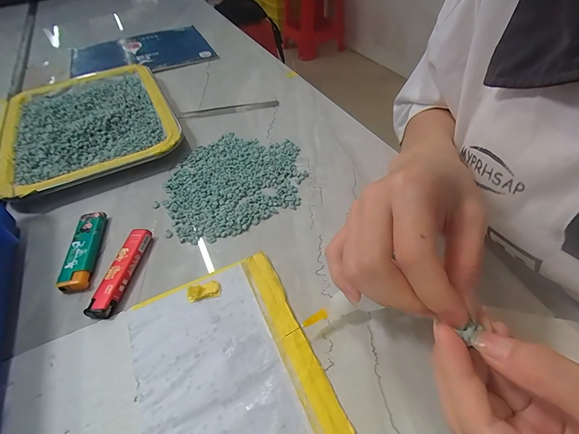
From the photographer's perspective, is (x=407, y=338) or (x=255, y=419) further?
(x=407, y=338)

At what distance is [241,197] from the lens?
309mm

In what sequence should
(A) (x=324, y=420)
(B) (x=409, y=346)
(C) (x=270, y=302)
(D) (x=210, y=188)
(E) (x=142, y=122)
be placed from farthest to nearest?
1. (E) (x=142, y=122)
2. (D) (x=210, y=188)
3. (C) (x=270, y=302)
4. (B) (x=409, y=346)
5. (A) (x=324, y=420)

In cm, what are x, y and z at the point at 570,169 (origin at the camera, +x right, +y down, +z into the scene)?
(15.7, -2.7, 17.6)

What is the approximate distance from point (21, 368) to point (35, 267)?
9.2cm

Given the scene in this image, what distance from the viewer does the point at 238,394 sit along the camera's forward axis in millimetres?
190

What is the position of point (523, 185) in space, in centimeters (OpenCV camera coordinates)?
(15.0, -2.0, 20.1)

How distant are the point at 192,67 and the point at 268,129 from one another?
25.9 cm

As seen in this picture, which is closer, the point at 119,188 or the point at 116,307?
the point at 116,307

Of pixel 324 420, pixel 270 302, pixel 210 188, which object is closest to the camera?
pixel 324 420

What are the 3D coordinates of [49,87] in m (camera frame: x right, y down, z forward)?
(-0.372, -0.200, 0.487)

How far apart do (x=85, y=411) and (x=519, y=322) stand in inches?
11.24

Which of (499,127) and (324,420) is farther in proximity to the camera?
(499,127)

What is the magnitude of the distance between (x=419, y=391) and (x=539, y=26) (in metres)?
0.220

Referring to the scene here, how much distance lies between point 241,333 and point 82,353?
110 millimetres

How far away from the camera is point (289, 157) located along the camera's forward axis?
0.348 m

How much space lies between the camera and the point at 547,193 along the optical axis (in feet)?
0.623

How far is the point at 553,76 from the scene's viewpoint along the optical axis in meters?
0.166

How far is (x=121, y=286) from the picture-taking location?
0.790 ft

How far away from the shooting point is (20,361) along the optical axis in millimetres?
214

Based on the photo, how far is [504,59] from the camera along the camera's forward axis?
19.5 cm

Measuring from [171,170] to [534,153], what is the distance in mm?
318

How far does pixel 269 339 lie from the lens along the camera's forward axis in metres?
0.212
